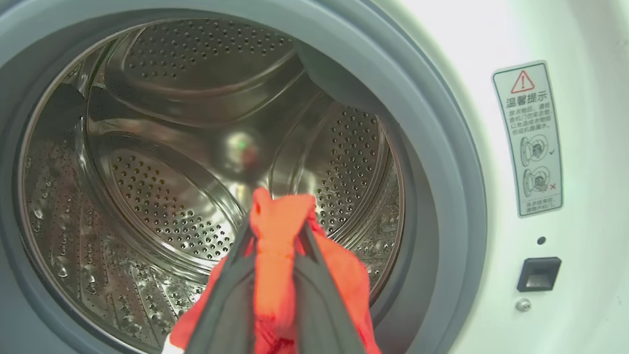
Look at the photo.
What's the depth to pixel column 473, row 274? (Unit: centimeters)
18.4 cm
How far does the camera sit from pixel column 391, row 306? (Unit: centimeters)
21.4 cm
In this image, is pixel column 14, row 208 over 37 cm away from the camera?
no
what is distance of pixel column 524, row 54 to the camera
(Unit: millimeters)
145 mm
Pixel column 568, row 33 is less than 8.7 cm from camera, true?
no
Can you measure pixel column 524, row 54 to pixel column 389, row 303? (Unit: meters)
0.158 m
